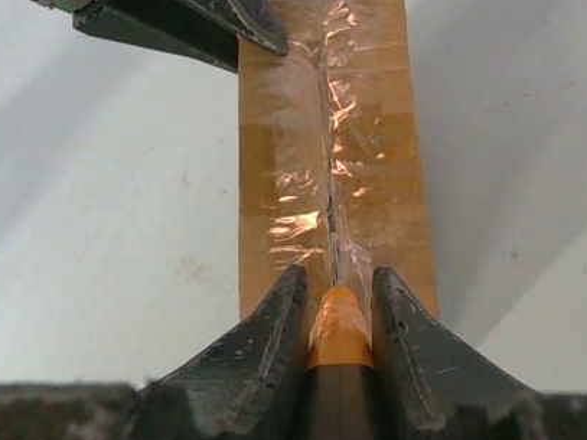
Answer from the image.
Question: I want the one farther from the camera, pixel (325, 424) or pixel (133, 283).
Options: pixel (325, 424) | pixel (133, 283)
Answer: pixel (133, 283)

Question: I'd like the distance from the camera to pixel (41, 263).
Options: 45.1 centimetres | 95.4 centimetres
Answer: 45.1 centimetres

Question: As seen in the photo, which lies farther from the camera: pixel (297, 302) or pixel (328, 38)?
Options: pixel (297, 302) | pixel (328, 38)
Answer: pixel (328, 38)

